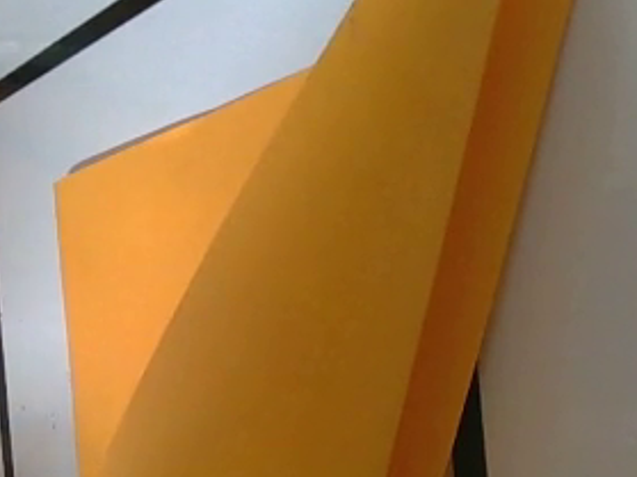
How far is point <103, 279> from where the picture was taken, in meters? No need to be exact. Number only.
0.14
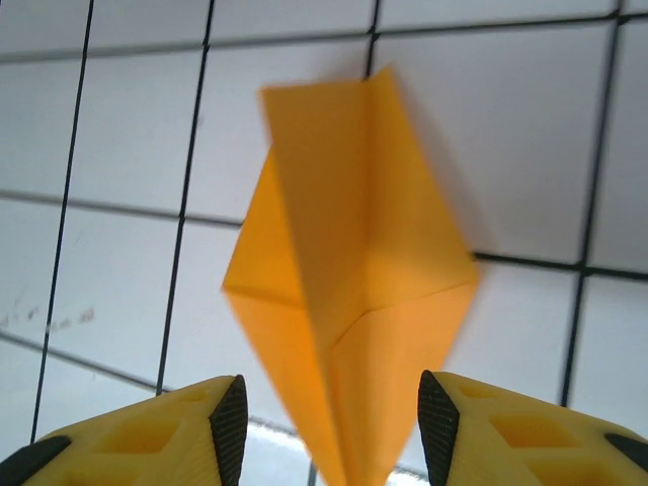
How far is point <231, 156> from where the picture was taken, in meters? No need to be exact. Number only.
0.22
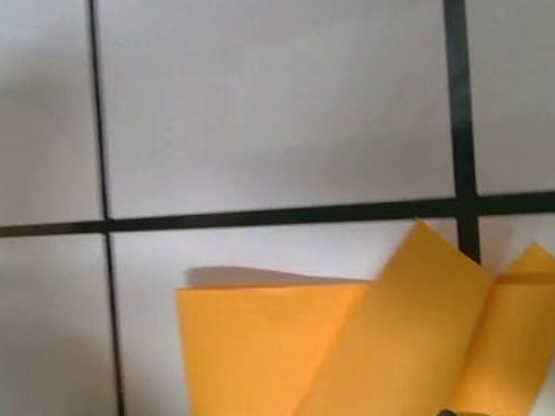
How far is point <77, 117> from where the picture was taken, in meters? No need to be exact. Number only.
0.17
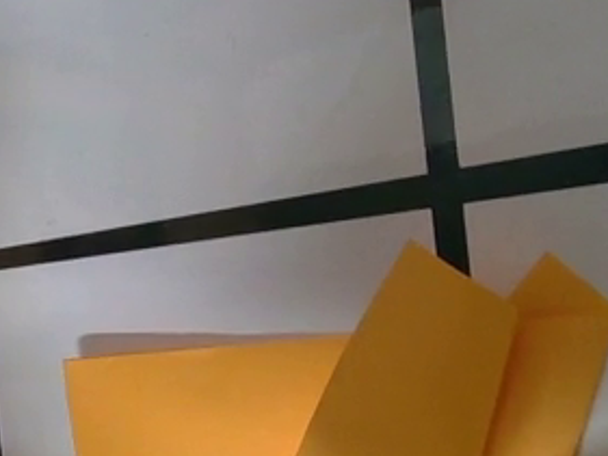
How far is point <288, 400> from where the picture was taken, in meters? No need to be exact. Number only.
0.12
